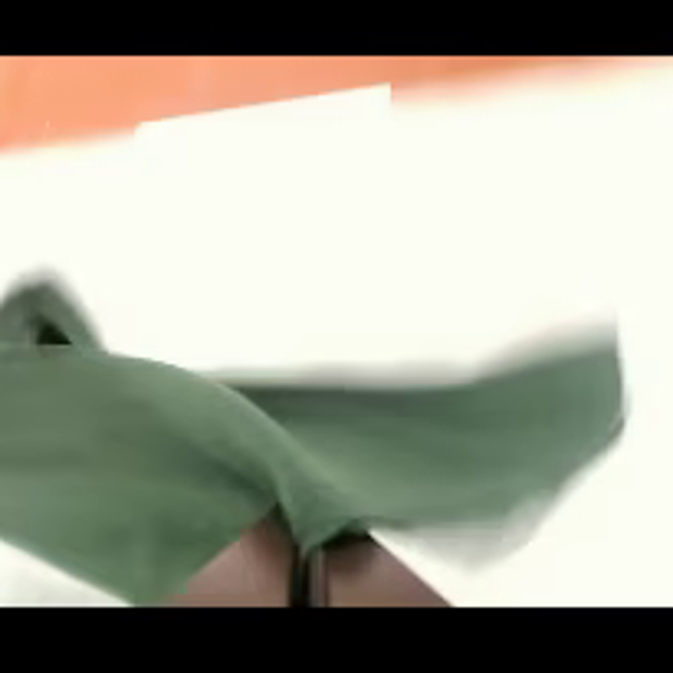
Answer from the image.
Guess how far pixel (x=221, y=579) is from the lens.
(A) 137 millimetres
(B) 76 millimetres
A
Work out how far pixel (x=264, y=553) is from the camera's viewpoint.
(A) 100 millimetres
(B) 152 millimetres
B
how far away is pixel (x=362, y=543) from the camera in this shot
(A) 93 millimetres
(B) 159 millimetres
B
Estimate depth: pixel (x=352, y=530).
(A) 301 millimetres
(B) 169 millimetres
B
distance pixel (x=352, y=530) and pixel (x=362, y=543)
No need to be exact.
10 millimetres
